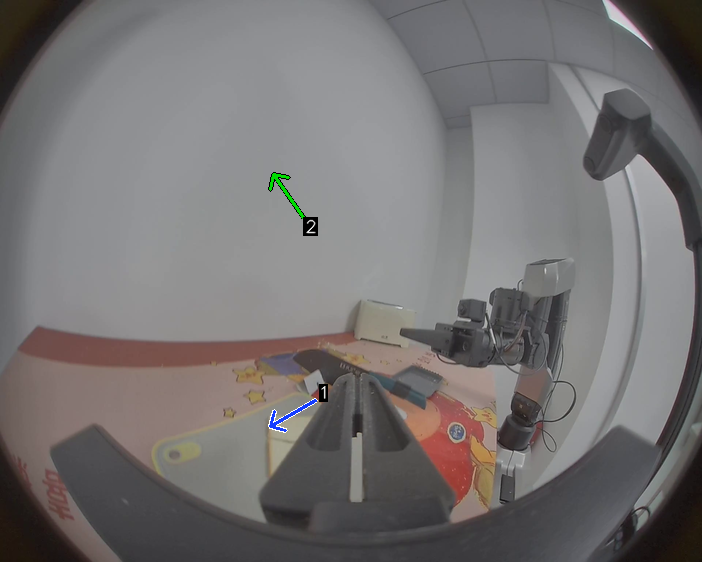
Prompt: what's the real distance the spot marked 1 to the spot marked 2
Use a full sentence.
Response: The real-world distance between the spot marked 1 and the spot marked 2 is approximately 0.56 meters.

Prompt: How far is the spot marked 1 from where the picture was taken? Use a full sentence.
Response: As far as I can tell, the spot marked 1 is 0.20 meters from the camera.

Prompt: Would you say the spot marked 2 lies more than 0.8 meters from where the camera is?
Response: no

